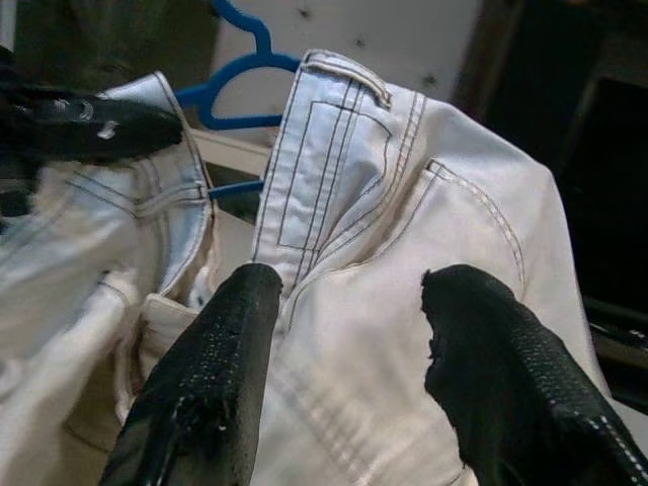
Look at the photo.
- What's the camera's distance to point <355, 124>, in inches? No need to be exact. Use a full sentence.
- In this image, the depth of point <355, 124> is roughly 8 inches.
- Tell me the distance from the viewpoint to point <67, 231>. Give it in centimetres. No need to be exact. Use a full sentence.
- In this image, the depth of point <67, 231> is roughly 19 centimetres.
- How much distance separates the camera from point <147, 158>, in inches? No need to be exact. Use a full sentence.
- The camera is separated from point <147, 158> by 8 inches.
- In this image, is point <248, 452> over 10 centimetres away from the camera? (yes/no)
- no
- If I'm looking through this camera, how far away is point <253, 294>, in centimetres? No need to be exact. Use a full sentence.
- Looking through the camera, point <253, 294> is about 8 centimetres away.
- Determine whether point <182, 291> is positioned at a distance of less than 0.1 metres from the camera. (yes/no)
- no
